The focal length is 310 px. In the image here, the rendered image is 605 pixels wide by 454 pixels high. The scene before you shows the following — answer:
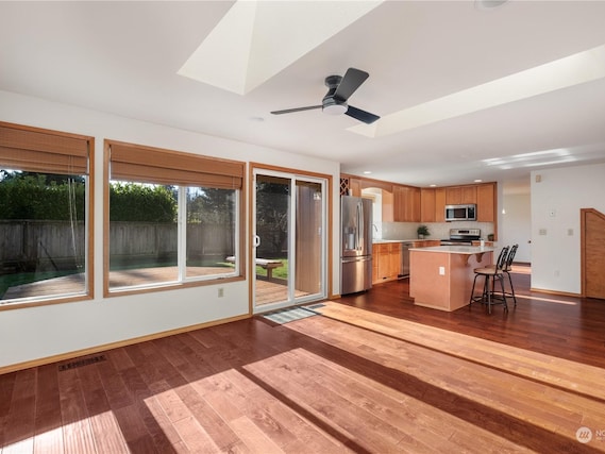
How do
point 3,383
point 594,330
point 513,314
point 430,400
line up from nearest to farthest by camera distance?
1. point 430,400
2. point 3,383
3. point 594,330
4. point 513,314

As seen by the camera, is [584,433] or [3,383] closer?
[584,433]

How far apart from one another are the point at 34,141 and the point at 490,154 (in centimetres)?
565

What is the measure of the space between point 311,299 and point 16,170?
3.95m

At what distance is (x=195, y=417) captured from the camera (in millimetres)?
2074

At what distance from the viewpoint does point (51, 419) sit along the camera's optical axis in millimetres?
2108

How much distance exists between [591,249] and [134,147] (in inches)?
288

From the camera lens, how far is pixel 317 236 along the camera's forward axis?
534 centimetres

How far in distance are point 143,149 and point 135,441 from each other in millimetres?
2769

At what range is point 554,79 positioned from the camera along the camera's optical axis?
244 centimetres

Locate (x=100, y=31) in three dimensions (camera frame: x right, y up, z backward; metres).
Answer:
(-1.22, 1.18, -1.91)

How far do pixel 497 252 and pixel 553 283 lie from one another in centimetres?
255

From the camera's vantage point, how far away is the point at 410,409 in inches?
82.0

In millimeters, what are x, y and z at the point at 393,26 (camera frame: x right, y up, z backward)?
(522, 1142, -1725)

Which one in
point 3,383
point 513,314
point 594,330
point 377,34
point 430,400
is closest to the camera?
point 377,34

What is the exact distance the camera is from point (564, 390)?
7.44 ft

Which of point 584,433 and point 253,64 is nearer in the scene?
point 584,433

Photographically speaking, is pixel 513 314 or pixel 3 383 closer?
pixel 3 383

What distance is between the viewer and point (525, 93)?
2595 mm

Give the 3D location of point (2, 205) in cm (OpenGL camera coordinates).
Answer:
(-269, 19, -287)

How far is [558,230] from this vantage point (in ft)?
18.3

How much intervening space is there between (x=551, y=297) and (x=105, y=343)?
6.84 metres

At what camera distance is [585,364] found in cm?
271
